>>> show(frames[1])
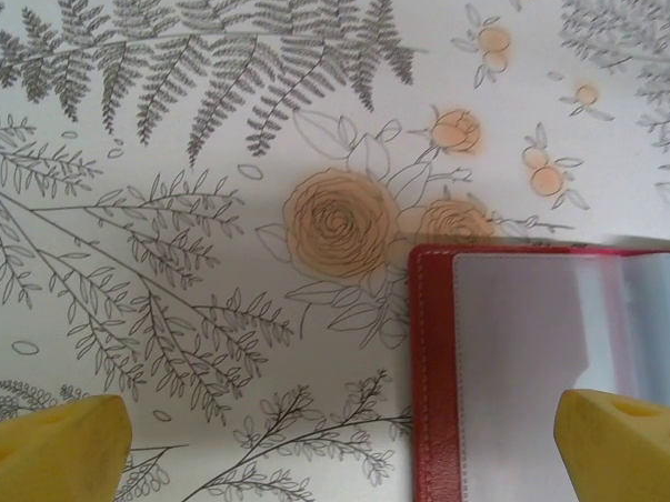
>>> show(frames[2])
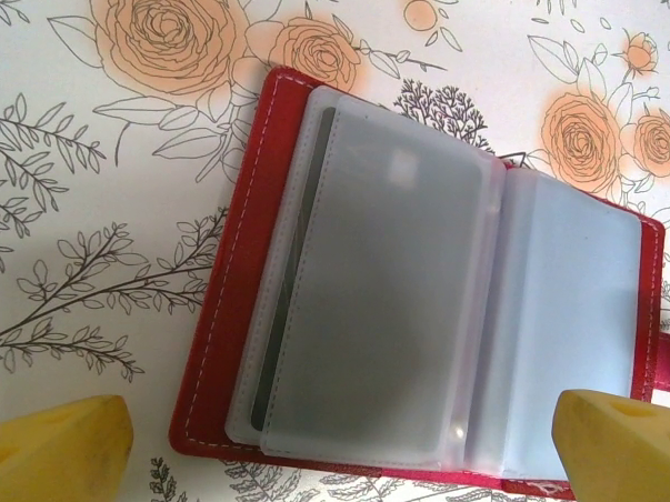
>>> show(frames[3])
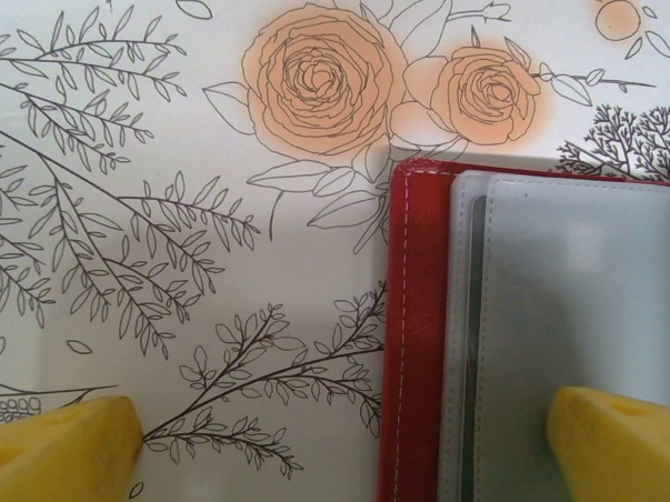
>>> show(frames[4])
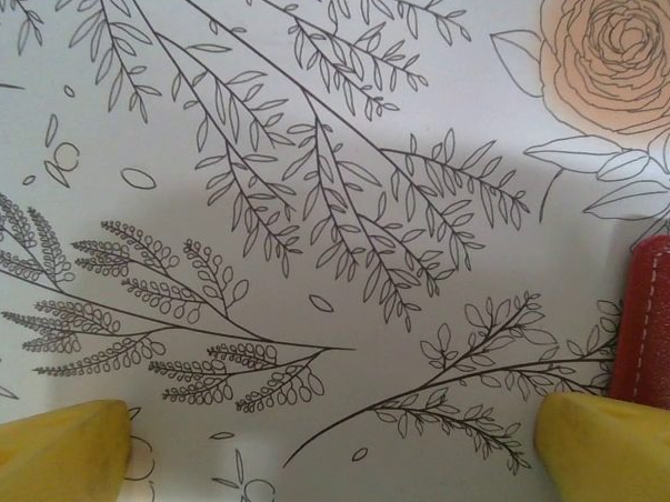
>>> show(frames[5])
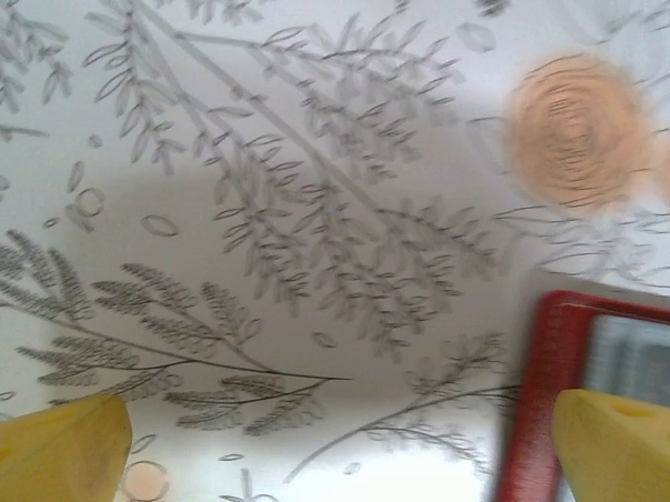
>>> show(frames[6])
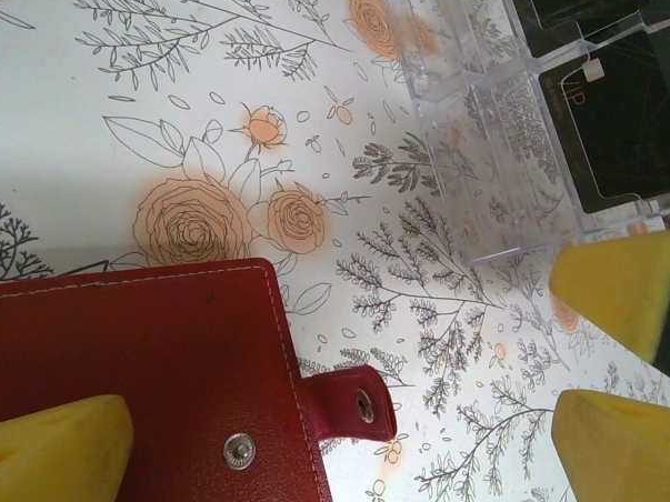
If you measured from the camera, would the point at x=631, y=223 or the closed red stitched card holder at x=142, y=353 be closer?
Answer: The closed red stitched card holder at x=142, y=353
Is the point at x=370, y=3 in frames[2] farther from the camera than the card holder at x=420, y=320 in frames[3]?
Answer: Yes
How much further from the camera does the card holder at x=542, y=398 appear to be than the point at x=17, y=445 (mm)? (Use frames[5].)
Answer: 41 millimetres
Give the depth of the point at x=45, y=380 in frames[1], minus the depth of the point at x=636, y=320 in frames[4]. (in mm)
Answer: 46 millimetres
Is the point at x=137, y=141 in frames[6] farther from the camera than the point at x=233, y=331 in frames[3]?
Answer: Yes
